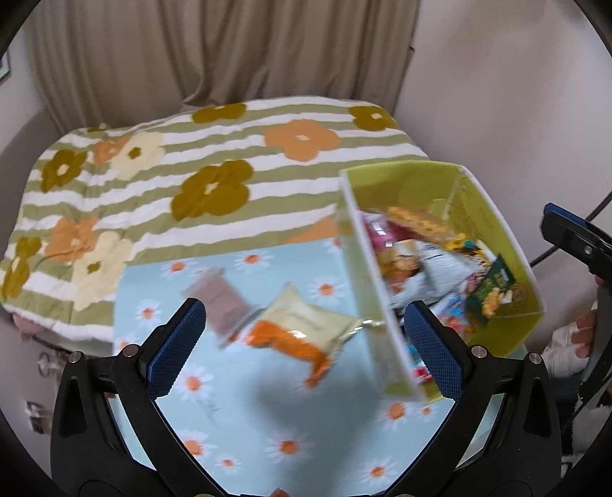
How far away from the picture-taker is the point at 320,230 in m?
0.61

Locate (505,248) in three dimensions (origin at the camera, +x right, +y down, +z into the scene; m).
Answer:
(0.319, 0.023, 0.278)

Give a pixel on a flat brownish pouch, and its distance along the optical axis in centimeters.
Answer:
(222, 302), 29.2 centimeters

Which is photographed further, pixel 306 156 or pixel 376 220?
pixel 306 156

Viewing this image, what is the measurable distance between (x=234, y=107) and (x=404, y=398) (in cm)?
119.9

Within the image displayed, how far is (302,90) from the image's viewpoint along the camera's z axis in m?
1.18

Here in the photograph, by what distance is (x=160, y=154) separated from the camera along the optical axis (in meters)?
0.79

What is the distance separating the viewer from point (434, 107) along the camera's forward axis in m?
0.93

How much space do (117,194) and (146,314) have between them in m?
0.65

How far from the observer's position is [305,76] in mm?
1104

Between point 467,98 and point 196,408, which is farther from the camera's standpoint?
point 467,98

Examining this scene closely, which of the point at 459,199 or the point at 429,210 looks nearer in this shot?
the point at 459,199

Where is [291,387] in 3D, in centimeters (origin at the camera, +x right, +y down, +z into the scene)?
(-2.1, 20.4, 26.4)

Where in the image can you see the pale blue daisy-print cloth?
(237,432)

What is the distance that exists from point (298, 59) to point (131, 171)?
0.99m

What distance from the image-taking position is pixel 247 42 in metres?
0.85

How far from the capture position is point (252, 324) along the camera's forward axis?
0.31 metres

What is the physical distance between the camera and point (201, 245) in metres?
0.57

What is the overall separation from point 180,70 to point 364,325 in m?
1.41
